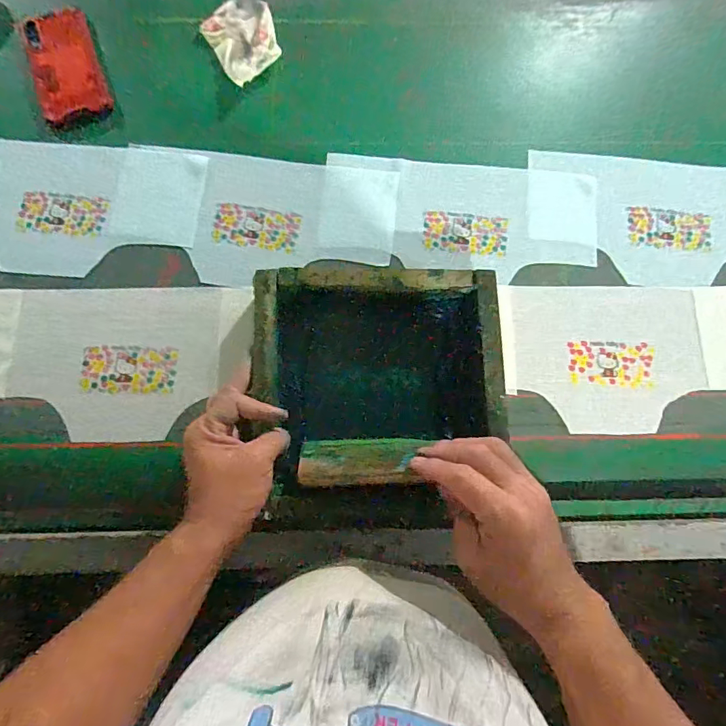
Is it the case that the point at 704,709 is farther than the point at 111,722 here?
Yes

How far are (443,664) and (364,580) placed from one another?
9.4 centimetres

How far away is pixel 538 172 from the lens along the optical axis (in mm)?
563

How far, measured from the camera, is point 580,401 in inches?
20.00

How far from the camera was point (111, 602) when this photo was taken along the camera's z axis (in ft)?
1.177

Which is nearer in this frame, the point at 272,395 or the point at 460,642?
the point at 460,642

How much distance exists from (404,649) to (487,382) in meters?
0.246

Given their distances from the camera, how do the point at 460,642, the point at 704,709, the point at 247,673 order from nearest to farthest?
the point at 247,673, the point at 460,642, the point at 704,709

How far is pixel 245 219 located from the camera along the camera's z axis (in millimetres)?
547

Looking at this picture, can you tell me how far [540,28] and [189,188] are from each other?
1.731 feet

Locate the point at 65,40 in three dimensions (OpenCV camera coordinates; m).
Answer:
(-0.378, -0.410, 0.589)

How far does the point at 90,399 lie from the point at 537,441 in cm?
47.6

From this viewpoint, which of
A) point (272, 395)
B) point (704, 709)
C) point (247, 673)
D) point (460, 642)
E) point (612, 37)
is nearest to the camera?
point (247, 673)

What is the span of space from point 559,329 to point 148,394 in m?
0.457

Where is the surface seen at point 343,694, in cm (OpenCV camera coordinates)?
(-1.1, 19.5, 27.3)

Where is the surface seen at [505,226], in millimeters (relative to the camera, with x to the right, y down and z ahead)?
(169, -162, 550)

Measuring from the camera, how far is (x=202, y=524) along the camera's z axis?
15.08 inches

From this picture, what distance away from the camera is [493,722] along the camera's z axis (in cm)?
27.7

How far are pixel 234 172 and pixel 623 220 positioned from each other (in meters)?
0.471

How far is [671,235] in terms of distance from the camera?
1.829 ft

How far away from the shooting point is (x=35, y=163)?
0.551 meters

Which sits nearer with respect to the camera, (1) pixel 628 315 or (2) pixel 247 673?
(2) pixel 247 673

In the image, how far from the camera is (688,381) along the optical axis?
1.683 feet
